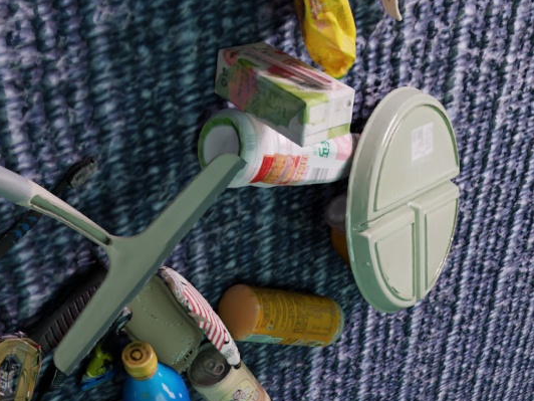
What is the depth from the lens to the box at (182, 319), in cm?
88.8
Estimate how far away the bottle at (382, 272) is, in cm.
99.9
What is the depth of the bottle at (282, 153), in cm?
85.0
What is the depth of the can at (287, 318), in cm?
98.1
